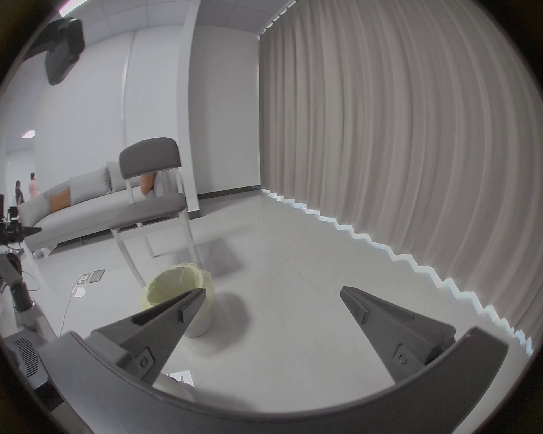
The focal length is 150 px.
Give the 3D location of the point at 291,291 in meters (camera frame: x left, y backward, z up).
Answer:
(-0.103, -0.700, -0.380)

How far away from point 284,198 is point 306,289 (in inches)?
56.45

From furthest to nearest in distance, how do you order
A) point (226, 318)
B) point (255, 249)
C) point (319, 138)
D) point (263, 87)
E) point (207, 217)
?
point (263, 87) → point (207, 217) → point (319, 138) → point (255, 249) → point (226, 318)

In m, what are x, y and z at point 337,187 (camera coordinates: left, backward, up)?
(-0.628, -1.299, 0.281)

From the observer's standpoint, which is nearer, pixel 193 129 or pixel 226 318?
pixel 226 318

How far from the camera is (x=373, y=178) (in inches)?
37.29

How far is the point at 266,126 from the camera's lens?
2.025 metres

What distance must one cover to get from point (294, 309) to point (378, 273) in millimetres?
589

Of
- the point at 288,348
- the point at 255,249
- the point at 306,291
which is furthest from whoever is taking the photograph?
the point at 255,249

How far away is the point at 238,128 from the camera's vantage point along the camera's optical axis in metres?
2.061

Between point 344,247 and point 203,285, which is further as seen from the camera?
point 344,247

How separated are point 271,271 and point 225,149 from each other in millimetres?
1976

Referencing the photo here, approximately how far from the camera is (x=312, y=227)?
4.378 ft

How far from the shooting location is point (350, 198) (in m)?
1.190

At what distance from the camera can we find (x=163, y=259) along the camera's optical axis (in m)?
0.893

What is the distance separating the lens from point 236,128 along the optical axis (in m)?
2.048

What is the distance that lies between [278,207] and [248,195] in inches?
27.01

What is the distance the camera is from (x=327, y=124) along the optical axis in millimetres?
1160

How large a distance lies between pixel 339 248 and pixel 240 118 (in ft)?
7.463

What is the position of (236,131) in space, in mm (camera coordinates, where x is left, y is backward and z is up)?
(538, -2066, 1344)

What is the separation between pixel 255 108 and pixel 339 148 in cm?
171.2

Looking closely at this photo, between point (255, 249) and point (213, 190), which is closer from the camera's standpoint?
point (255, 249)

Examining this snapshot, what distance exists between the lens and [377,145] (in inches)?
33.37
